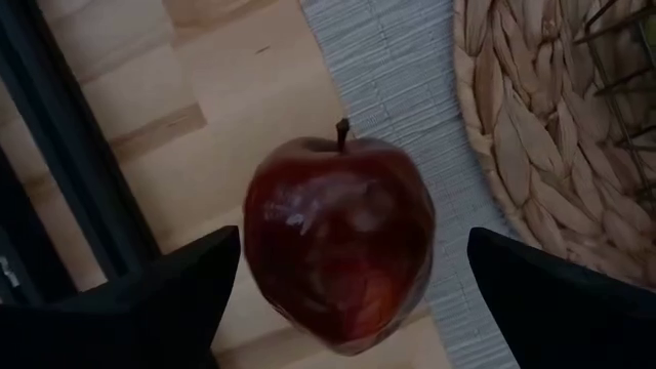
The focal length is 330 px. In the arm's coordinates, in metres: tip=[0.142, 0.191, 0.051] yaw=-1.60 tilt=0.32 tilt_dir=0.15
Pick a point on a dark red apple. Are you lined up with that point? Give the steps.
Dark red apple: at (340, 213)
Going straight down, the gripper lands at: (360, 245)
Offset right in the image ≈ -0.006 m
Offset up in the image ≈ 0.012 m
Image right, in the arm's axes = (cos(yaw), sin(yaw)) = (cos(-1.60), sin(-1.60)) = (-0.029, -1.000)
Image up, in the arm's axes = (-sin(yaw), cos(yaw)) = (1.000, -0.029)
Move = offset right × image right + offset up × image up = -0.006 × (-0.029, -1.000) + 0.012 × (1.000, -0.029) = (0.012, 0.006) m
Goal = tip + move = (0.142, 0.191) + (0.012, 0.006) = (0.154, 0.197) m
Distance to move = √(0.012² + 0.006²) = 0.013 m
Lined up (within 0.02 m)? 0.013 < 0.02, so yes
